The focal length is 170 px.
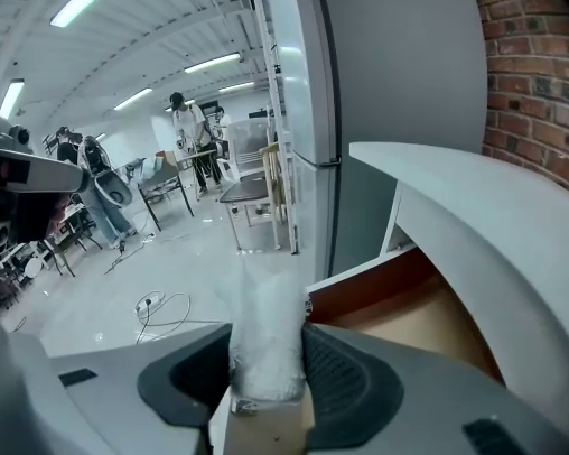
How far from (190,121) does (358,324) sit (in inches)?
111.25

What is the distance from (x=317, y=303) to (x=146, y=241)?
2066 millimetres

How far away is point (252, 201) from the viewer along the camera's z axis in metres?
1.016

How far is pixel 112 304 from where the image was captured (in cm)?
85.0

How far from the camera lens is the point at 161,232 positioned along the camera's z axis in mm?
1682

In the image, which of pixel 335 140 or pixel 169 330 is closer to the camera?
pixel 335 140

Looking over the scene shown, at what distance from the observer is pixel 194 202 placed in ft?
7.687

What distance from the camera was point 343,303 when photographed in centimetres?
25.9

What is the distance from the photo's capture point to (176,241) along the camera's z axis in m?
1.483

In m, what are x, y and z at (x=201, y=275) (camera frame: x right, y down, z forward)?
(-0.586, 0.332, 1.079)

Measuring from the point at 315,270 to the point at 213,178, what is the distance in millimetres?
2936

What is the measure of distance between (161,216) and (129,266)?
3.363 ft

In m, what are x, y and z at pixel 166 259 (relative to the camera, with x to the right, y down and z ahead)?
(-1.029, 0.266, 1.261)

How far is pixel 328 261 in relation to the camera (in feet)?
1.595

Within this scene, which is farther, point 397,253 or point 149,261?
point 149,261

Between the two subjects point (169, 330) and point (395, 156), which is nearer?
point (395, 156)

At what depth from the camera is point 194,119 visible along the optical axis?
202.9 cm
